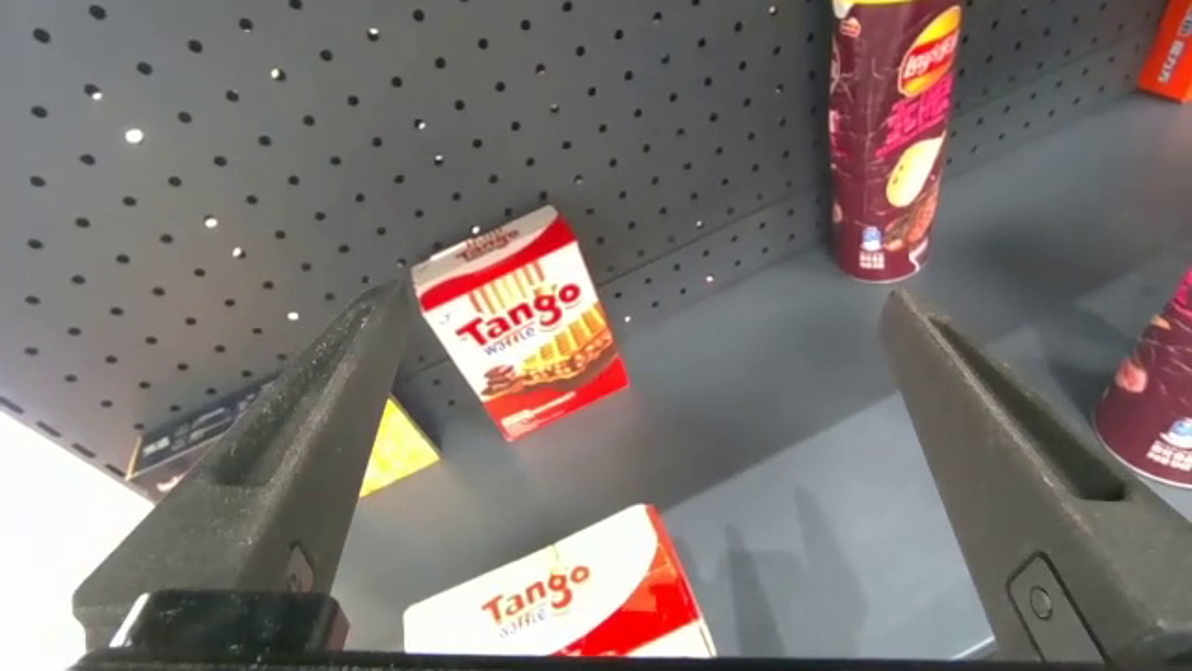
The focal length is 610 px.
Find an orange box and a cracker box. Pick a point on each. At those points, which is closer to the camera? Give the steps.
Orange box: at (1161, 81), depth ≈ 51.8 cm
Cracker box: at (503, 287), depth ≈ 34.7 cm
Compare the depths: 34.7 < 51.8
Answer: cracker box
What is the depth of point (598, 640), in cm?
18.4
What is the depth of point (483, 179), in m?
0.362
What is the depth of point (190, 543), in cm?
6.6
